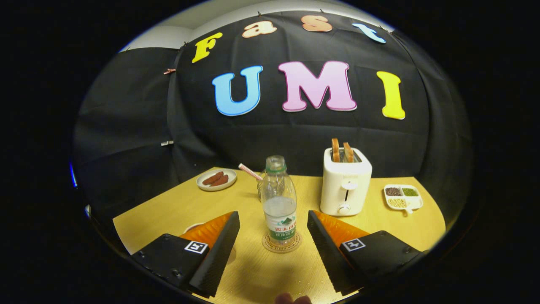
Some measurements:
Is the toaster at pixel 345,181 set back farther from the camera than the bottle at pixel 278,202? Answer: yes
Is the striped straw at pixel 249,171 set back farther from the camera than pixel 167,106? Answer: no
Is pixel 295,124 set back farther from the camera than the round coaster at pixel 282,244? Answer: yes
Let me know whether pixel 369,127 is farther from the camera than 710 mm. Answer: no
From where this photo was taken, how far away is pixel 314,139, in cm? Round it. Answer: 60 cm
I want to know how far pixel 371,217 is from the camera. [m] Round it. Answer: 0.29 m
